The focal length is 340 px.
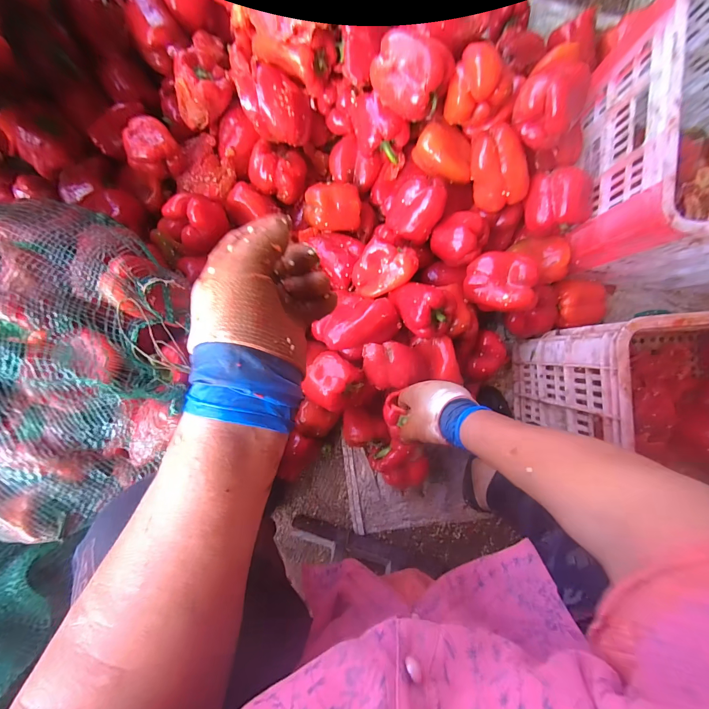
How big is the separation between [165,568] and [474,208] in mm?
652

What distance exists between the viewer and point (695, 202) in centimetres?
66.1

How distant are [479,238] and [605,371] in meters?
0.29

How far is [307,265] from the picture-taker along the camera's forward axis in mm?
266

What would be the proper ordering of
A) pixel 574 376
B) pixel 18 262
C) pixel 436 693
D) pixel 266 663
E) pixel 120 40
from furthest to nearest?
pixel 120 40 > pixel 574 376 > pixel 18 262 > pixel 266 663 > pixel 436 693

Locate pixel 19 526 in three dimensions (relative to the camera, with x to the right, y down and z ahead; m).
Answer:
(-0.433, 0.223, 0.443)

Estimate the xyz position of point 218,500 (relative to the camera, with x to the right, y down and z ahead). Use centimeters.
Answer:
(-7.7, 8.3, 19.5)

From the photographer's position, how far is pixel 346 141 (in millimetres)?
626

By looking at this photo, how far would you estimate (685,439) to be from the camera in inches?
25.47

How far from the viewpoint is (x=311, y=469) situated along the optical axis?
27.88 inches

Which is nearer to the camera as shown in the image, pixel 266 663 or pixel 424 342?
pixel 266 663

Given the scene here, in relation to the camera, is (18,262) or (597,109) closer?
(18,262)

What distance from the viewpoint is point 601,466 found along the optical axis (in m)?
0.26

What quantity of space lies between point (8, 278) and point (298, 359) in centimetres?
43.2

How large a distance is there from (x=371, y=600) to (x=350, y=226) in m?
0.56

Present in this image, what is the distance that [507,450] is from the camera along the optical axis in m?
0.35

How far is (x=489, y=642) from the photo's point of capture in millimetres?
224

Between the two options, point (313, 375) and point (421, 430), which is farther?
point (313, 375)

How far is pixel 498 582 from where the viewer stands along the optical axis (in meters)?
0.36

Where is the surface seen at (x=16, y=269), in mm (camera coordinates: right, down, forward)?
(-411, -104, 416)

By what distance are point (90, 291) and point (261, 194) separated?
0.34m

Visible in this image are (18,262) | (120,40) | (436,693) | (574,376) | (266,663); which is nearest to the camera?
(436,693)

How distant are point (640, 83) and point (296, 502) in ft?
2.94
